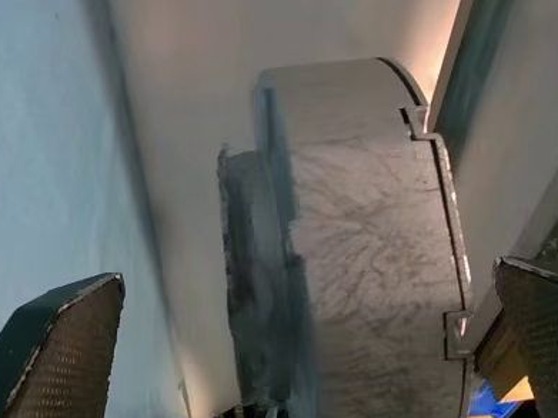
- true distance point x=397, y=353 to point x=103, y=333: 50 mm.
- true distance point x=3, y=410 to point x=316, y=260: 48 mm.
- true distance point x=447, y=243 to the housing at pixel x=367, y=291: 16 mm.
